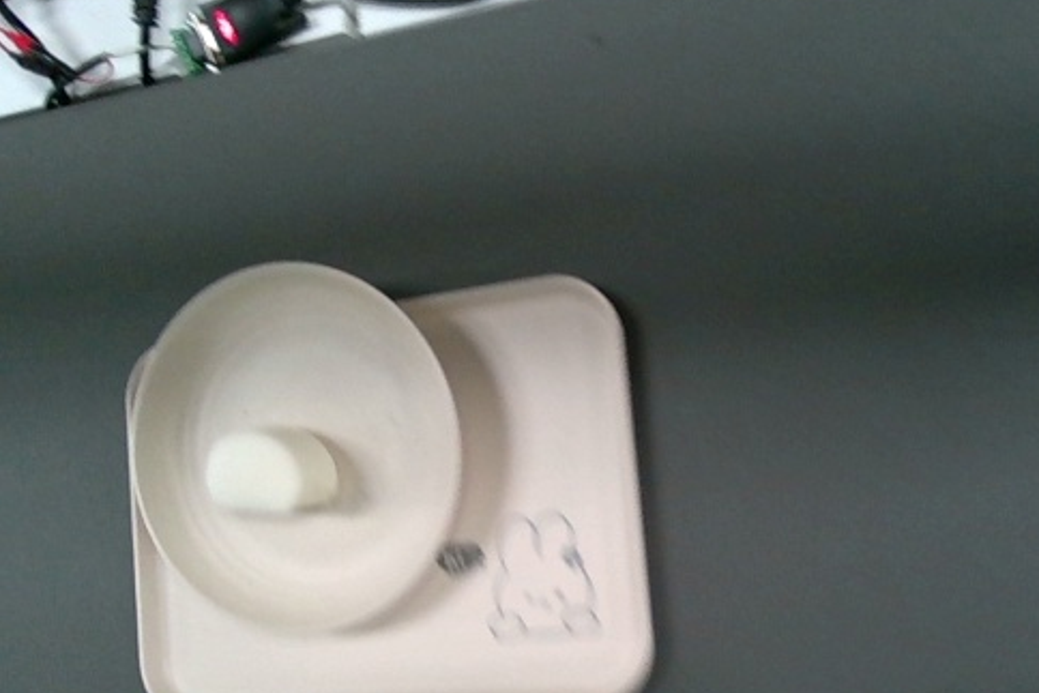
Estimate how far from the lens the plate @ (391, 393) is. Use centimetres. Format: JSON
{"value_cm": 46.4}

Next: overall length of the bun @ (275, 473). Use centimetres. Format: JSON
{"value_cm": 6.5}

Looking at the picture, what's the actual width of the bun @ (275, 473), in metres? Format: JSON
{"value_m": 0.043}

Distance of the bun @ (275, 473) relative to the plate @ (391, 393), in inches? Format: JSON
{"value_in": 3.0}

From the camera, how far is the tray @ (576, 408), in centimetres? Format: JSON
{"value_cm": 43.8}

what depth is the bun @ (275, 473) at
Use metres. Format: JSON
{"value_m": 0.427}

